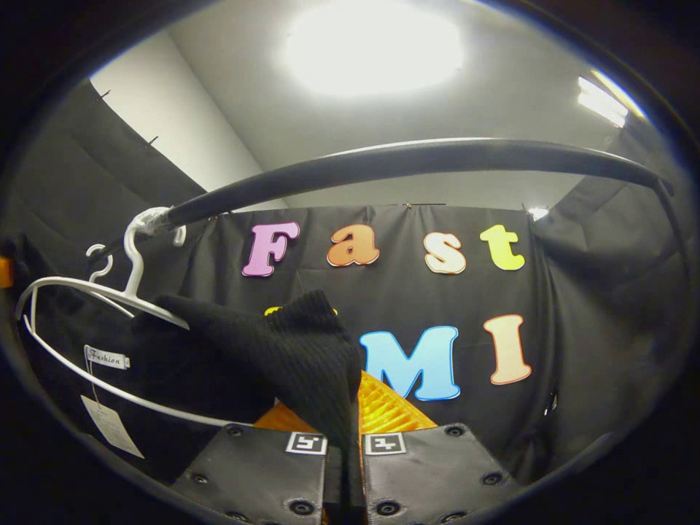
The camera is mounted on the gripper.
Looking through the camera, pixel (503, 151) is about 7.7 cm away.
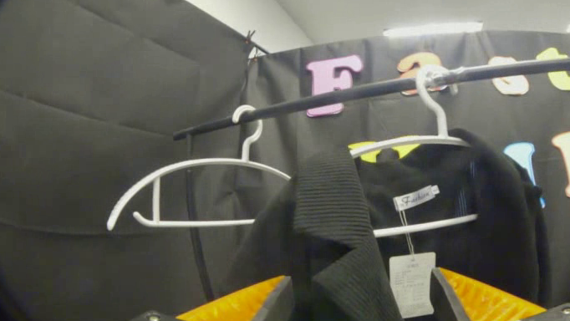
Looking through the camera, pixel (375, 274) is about 15.5 cm away.
